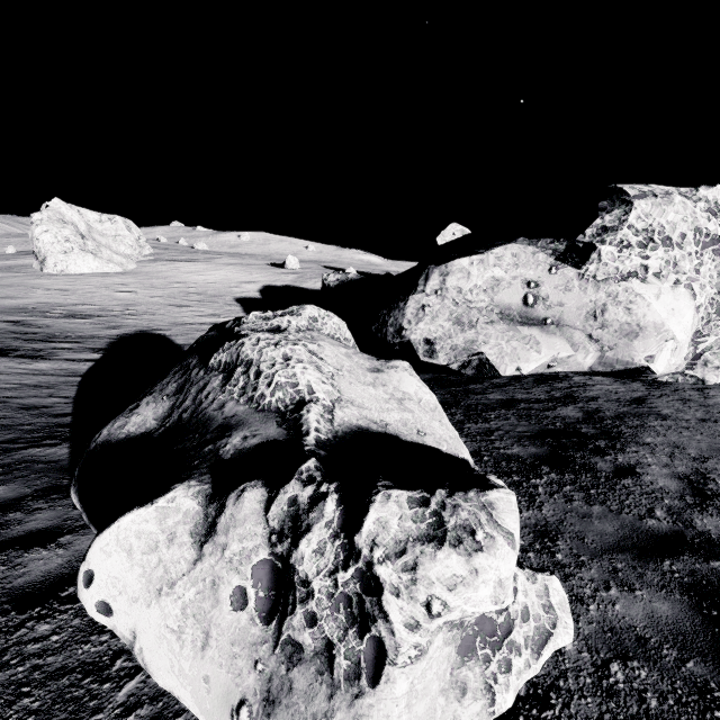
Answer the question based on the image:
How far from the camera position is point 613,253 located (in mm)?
12453

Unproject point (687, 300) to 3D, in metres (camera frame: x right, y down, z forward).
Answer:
(11.12, -2.00, 12.20)

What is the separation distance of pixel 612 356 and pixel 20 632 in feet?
50.1

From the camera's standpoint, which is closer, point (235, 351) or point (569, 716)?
point (569, 716)

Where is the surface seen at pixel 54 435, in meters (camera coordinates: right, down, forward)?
(-6.26, 1.56, 7.38)

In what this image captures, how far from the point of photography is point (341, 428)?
355cm

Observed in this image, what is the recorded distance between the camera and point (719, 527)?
17.0ft

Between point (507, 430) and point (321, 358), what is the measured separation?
6.21 meters

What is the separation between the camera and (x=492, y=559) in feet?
6.19

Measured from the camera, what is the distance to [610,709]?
2699 mm

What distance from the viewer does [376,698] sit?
6.10 feet

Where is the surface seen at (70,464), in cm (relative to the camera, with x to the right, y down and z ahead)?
(-487, 175, 605)

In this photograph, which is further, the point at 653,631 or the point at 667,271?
the point at 667,271

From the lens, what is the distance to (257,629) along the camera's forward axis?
7.53 ft

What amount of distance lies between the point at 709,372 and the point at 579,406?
7.23 m

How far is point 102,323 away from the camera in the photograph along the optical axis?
22422 mm

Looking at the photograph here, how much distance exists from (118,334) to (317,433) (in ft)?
72.1

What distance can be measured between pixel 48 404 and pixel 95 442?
6725mm

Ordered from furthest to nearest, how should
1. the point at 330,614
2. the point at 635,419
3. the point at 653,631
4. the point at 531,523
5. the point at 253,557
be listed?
the point at 635,419, the point at 531,523, the point at 653,631, the point at 253,557, the point at 330,614

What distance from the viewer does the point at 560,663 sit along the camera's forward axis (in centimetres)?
304

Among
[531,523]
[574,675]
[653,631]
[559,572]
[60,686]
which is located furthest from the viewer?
[531,523]

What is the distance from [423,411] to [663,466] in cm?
590

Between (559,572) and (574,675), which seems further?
(559,572)
